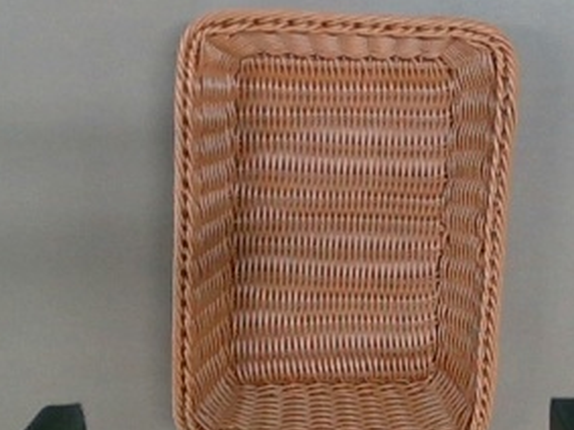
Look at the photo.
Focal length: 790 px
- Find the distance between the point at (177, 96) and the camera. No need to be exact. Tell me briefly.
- Estimated at 570 millimetres.
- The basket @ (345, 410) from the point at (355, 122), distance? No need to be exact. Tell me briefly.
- Estimated: 237 millimetres.
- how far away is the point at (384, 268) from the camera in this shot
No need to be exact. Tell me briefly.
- I'd say 648 millimetres.
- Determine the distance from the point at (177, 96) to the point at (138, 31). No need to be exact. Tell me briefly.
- approx 82 millimetres
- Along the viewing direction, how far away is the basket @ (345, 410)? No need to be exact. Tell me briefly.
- It's about 663 millimetres away.
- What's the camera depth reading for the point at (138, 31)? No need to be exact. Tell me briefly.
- 614 millimetres or so.
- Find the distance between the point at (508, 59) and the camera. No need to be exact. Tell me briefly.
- The camera is 538 millimetres from the point at (508, 59).
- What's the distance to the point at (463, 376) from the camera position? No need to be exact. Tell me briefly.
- It's roughly 639 millimetres from the lens.
